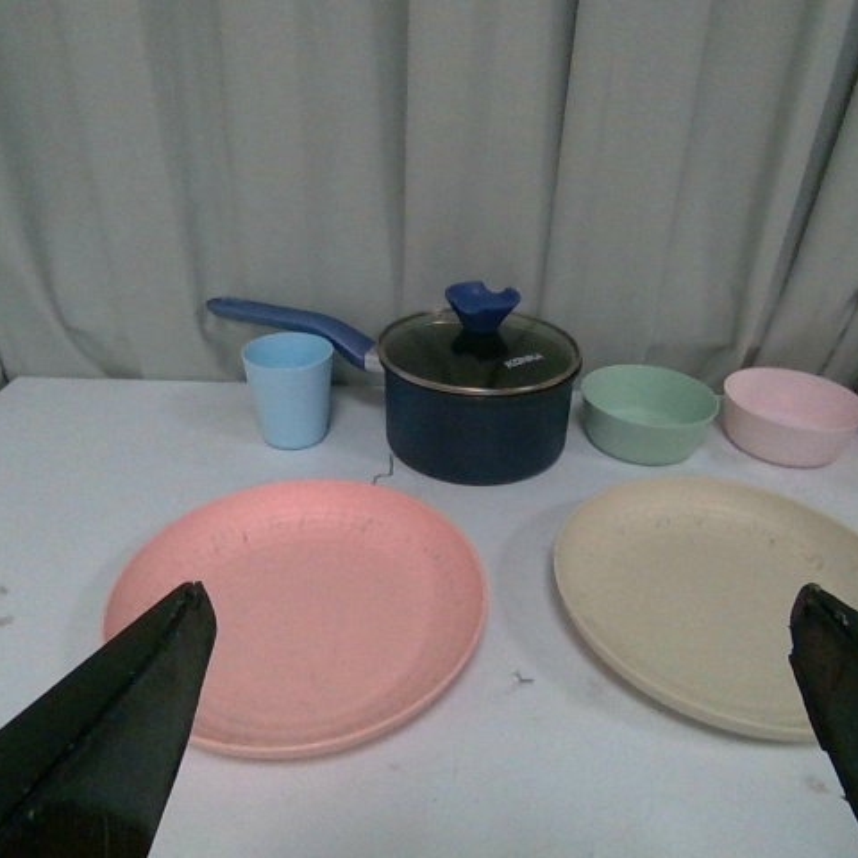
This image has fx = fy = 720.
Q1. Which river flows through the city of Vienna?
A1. The Danube

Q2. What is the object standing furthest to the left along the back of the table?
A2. It is a light blue cup.

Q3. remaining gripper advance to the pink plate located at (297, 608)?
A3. 26.1 centimeters

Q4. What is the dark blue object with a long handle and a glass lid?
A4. A saucepan

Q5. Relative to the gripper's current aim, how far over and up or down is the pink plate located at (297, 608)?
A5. Left: 8.7 centimeters; down: 24.9 centimeters

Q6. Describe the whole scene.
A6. Several pieces of kitchenware are set out on a white table in front of a pale grey curtain. Two plates, one pink and one beige, lie in front, with a blue cup, a lidded dark blue pot, a green bowl and a pink bowl behind them. Black gripper fingers show at the lower left and right edges.

